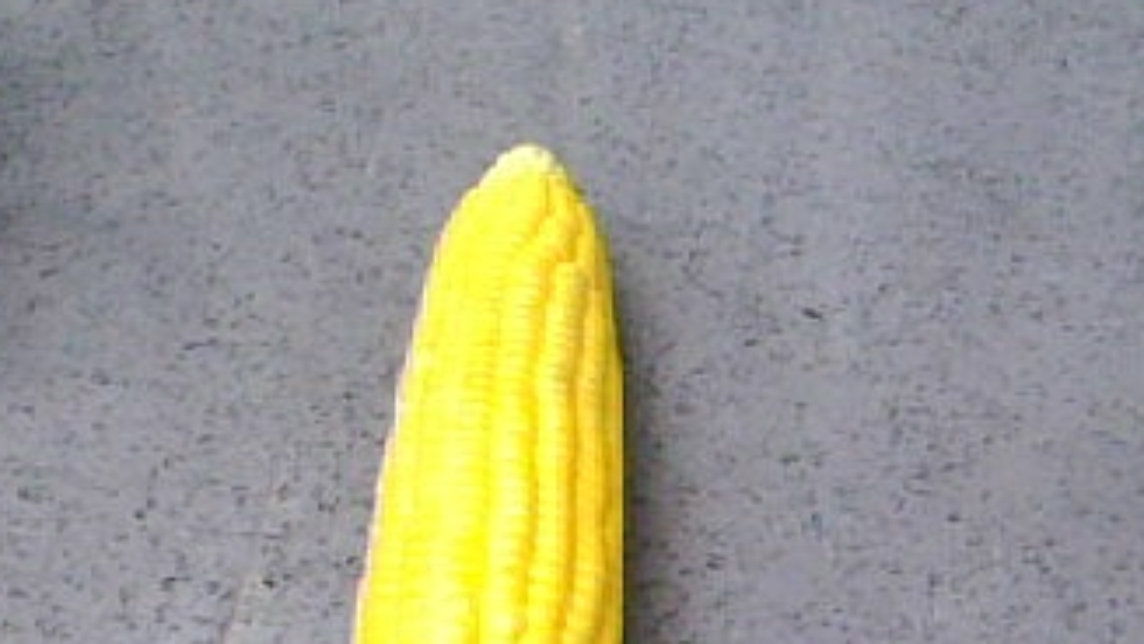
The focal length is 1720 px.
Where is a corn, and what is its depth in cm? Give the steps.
Location: (491, 554)
Edge pixels: (383, 463), (620, 463)
Size in pixels = 620 - 383 = 237 px
True size: about 4.8 cm
Depth = focal length * true size / size in pixels = 1720 * 4.8 / 237 = 34.8 cm
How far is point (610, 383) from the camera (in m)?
0.369
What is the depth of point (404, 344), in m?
0.431
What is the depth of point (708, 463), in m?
0.399
